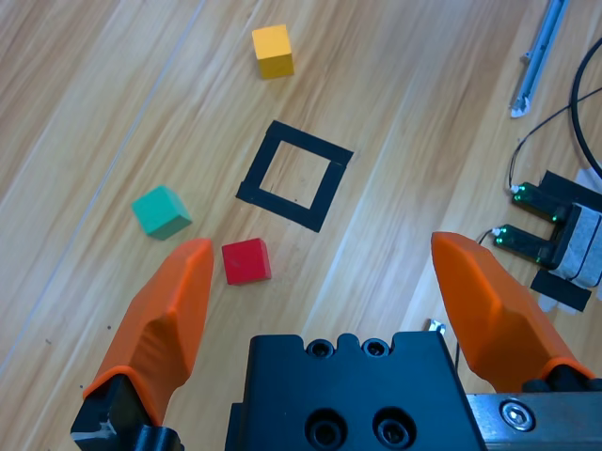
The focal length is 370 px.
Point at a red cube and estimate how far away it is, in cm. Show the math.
Pixel: (245, 259)
Edge pixels: (223, 266), (268, 257)
Size in pixels = √((268 − 223)² + (266 − 257)²) = 46 px
Real size ≈ 4.5 cm
Distance = focal length × real size / size in pixels = 370 × 4.5 / 46 = 36.2 cm
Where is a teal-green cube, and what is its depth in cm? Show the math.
Pixel: (162, 209)
Edge pixels: (148, 191), (173, 234)
Size in pixels = √((173 − 148)² + (234 − 191)²) = 50 px
Real size ≈ 5.4 cm
Distance = focal length × real size / size in pixels = 370 × 5.4 / 50 = 40.0 cm
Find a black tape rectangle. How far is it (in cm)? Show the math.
Pixel: (293, 173)
Edge pixels: (255, 157), (335, 192)
Size in pixels = √((335 − 255)² + (192 − 157)²) = 87 px
Real size ≈ 10.1 cm
Distance = focal length × real size / size in pixels = 370 × 10.1 / 87 = 43.0 cm
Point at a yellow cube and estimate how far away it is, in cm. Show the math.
Pixel: (273, 51)
Edge pixels: (255, 55), (290, 48)
Size in pixels = √((290 − 255)² + (55 − 48)²) = 36 px
Real size ≈ 3.9 cm
Distance = focal length × real size / size in pixels = 370 × 3.9 / 36 = 40.1 cm
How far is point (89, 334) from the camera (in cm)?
40.4
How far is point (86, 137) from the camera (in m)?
0.446
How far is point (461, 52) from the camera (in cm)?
43.8
